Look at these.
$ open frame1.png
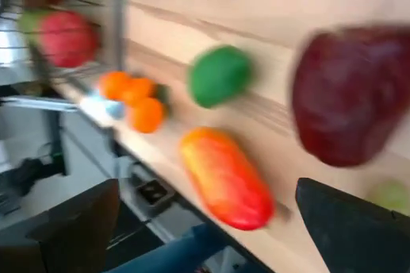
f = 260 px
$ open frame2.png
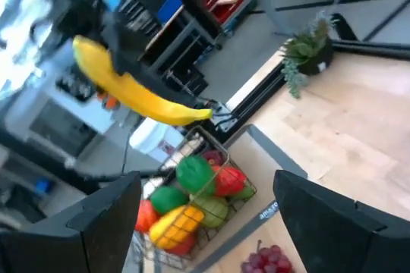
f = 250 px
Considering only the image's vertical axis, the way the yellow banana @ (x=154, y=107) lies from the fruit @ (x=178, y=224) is up.
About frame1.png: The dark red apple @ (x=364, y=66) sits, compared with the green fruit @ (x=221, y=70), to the right in the photo.
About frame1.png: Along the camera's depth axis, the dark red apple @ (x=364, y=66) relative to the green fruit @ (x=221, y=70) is closer.
